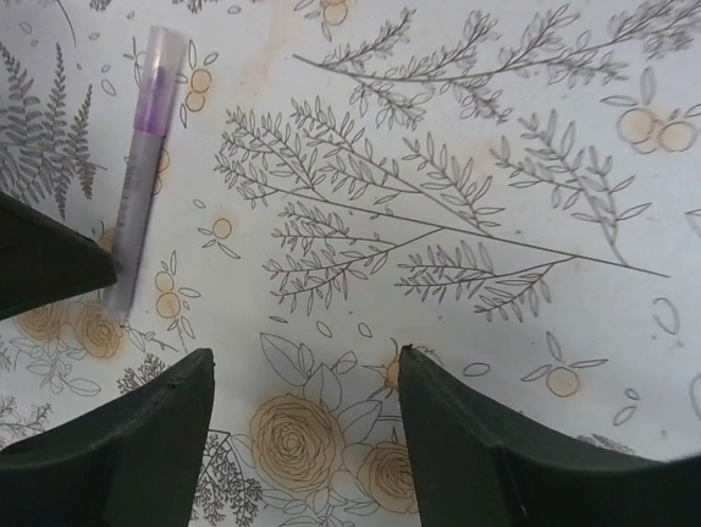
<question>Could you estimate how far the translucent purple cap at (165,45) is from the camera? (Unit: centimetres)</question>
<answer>19.2 cm.</answer>
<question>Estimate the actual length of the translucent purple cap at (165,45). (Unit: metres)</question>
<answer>0.041 m.</answer>
